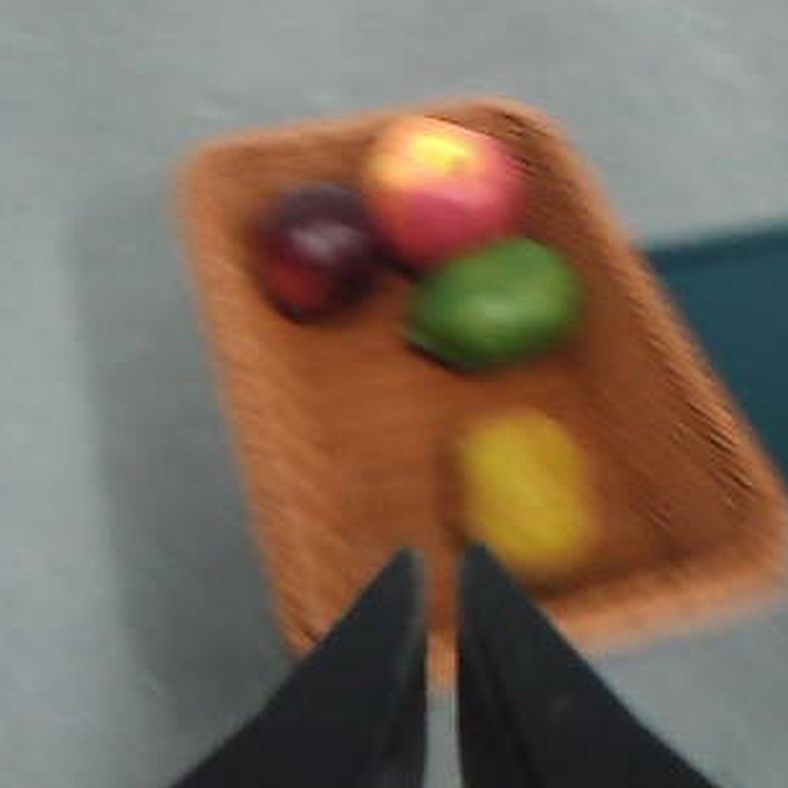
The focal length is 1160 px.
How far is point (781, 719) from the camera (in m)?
0.449
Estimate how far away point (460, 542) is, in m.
0.462
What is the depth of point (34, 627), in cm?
45.8
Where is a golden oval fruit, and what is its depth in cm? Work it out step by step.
Location: (527, 488)
Edges: (510, 414), (543, 583)
Apparent size = √((543 − 510)² + (583 − 414)²) = 172 px
Actual size ≈ 6.7 cm
Depth = focal length × actual size / apparent size = 1160 × 6.7 / 172 = 45.2 cm
